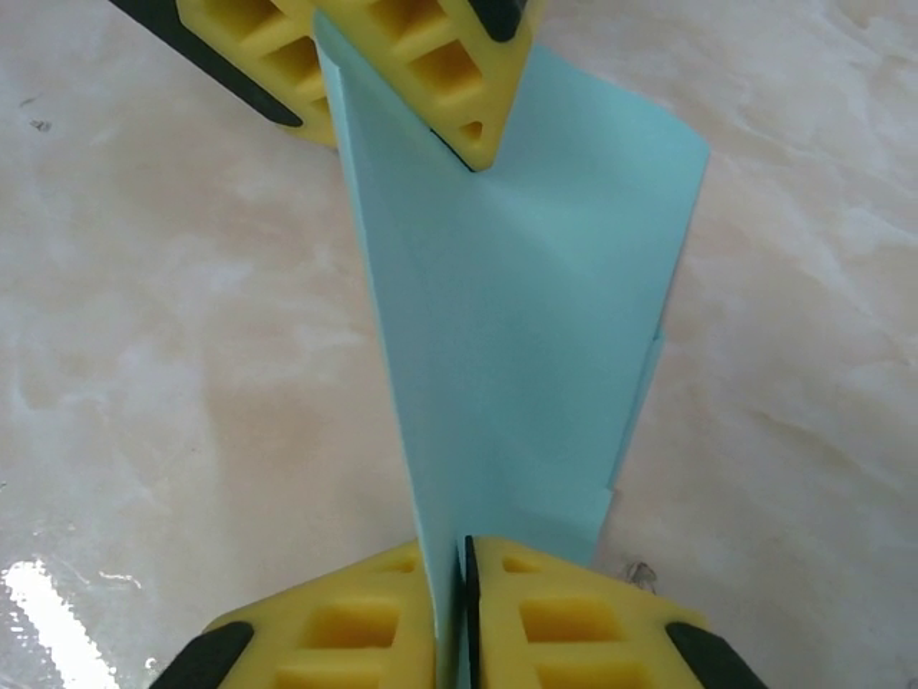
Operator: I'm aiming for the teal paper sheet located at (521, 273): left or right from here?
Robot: Right.
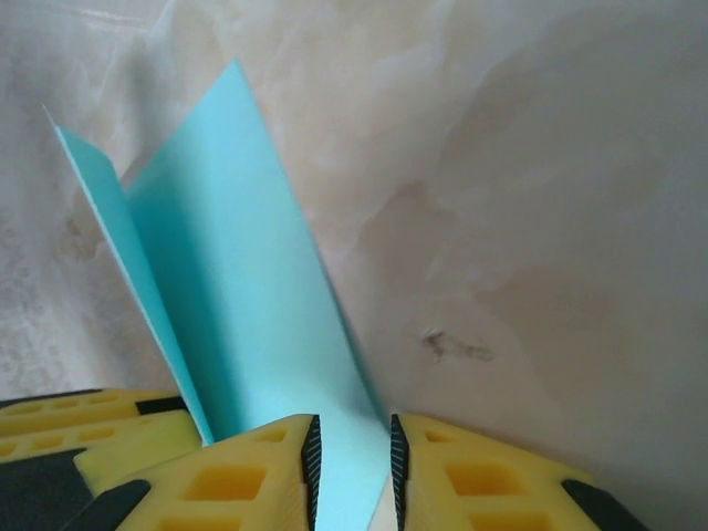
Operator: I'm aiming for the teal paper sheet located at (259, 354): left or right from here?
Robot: Left.
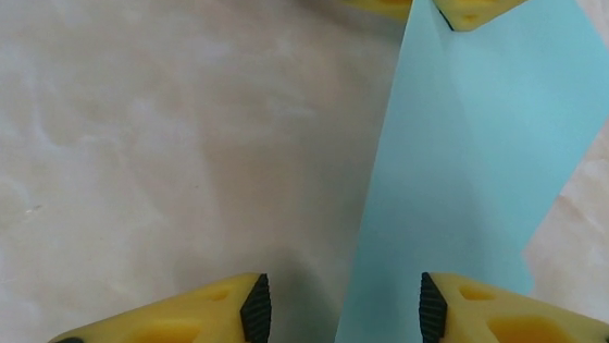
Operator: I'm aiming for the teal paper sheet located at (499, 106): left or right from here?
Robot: Right.
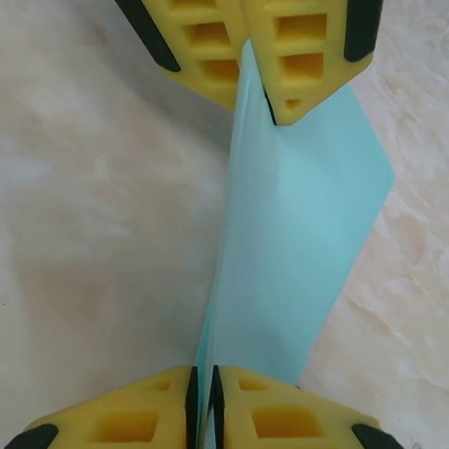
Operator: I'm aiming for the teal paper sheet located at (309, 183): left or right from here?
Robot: Right.
